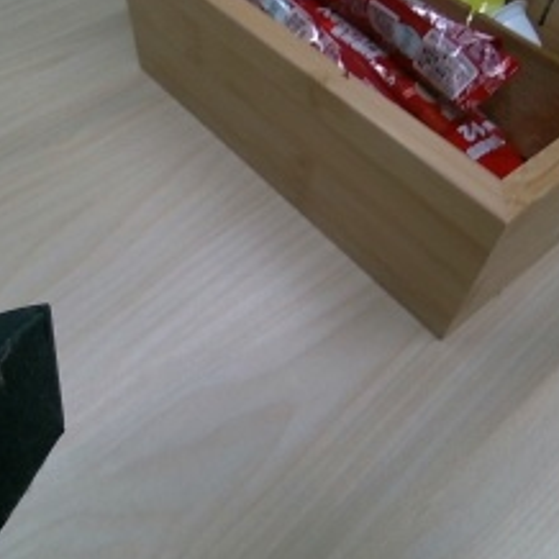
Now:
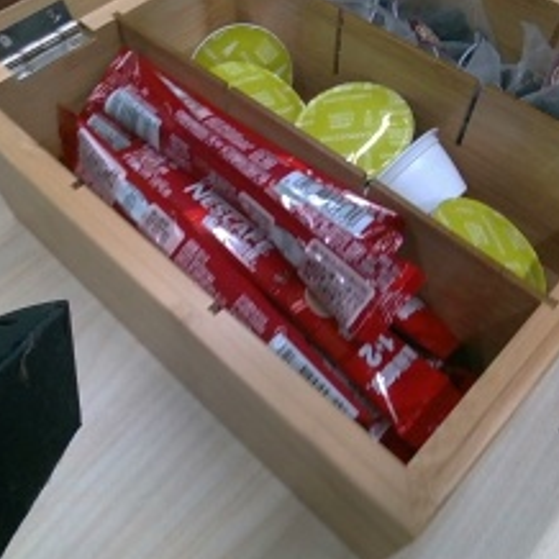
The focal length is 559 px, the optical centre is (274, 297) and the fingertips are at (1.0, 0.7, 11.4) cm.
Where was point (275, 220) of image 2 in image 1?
[399, 18]
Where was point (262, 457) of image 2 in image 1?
[351, 249]
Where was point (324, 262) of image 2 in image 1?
[439, 46]
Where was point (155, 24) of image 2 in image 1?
out of view
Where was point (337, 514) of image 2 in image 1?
[420, 274]
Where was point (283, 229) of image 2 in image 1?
[405, 25]
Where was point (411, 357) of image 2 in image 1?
[499, 142]
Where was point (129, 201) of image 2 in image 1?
[274, 7]
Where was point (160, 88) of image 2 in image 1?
out of view
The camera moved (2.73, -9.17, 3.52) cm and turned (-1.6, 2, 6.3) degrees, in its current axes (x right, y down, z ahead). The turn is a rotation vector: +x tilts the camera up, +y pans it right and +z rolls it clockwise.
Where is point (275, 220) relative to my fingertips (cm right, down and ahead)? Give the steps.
Same point in image 1: (399, 18)
Lens distortion: small
With the camera's turn undone = (399, 18) rotated by (1.6, -2, -6.3) degrees = (348, -11)
Disparity in y = -11 - 220 = -231 px
Pixels from centre = -11 - 297 = -308 px
Depth = (focal length * move down - pixels from centre * move ahead) / disparity = (559 * (-9.17) - (-308) * 3.52) / (-231) = (-5126.03 - (-1084.16)) / (-231) = -4041.87 / (-231) = 17.5 cm
Right of the camera = (x - centre x) * depth / focal length = (275 - 274) * 17.5 / 559 = 0.0 cm
Down from the camera = (y - centre y) * depth / focal length = (220 - 297) * 17.5 / 559 = -2.4 cm
Offset = (right, down, depth) - fingertips = (0.0, -2.4, 17.5) - (1.0, 0.7, 11.4) = (-1.0, -3.1, 6.1) cm
Would the fingertips close on that exact spot? no
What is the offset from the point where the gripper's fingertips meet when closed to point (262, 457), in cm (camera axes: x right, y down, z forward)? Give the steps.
Same point in image 1: (351, 249)
Lens distortion: small
With the camera's turn undone = (351, 249) rotated by (1.6, -2, -6.3) degrees = (325, 226)
Disparity in y = 226 - 457 = -231 px
Pixels from centre = 226 - 297 = -71 px
Depth = (focal length * move down - pixels from centre * move ahead) / disparity = (559 * (-9.17) - (-71) * 3.52) / (-231) = (-5126.03 - (-249.92)) / (-231) = -4876.11 / (-231) = 21.1 cm
Right of the camera = (x - centre x) * depth / focal length = (262 - 274) * 21.1 / 559 = -0.5 cm
Down from the camera = (y - centre y) * depth / focal length = (457 - 297) * 21.1 / 559 = 6.0 cm
Offset = (right, down, depth) - fingertips = (-0.5, 6.0, 21.1) - (1.0, 0.7, 11.4) = (-1.5, 5.3, 9.7) cm
Would the fingertips close on that exact spot? no
